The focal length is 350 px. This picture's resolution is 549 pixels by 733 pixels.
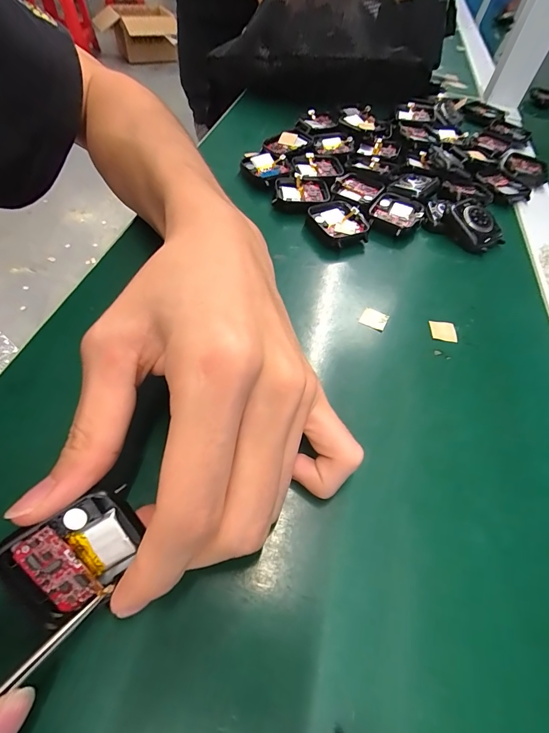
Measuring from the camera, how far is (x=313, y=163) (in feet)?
1.032

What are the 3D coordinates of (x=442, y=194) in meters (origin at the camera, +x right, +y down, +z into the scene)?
(0.142, -0.145, 0.297)

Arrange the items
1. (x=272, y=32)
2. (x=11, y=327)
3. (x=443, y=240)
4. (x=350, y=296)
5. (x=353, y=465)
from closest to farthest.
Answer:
(x=353, y=465) < (x=350, y=296) < (x=443, y=240) < (x=272, y=32) < (x=11, y=327)

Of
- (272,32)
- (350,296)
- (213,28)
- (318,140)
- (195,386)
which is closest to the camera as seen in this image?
(195,386)

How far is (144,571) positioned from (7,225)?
1.783 metres

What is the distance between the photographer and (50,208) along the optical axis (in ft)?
4.937

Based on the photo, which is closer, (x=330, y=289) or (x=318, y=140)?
(x=330, y=289)

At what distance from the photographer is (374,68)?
1.187 feet

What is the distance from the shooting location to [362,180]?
11.80 inches

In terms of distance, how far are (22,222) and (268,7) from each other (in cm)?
144.8

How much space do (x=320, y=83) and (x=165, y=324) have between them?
0.407 m

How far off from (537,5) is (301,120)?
29.0cm

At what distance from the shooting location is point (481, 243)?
0.262 m

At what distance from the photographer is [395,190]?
29.0cm

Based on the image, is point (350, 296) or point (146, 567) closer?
point (146, 567)

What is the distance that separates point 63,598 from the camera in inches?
4.75

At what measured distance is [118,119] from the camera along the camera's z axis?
0.807 feet

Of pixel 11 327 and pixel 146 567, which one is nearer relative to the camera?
pixel 146 567

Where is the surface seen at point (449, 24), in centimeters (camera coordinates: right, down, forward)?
(21.1, -41.3, 42.4)

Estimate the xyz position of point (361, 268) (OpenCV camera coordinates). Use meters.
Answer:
(0.061, -0.069, 0.248)

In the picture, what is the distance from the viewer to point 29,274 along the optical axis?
1265 mm

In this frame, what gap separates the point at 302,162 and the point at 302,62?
0.153 metres

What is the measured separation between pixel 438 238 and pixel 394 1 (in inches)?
13.95
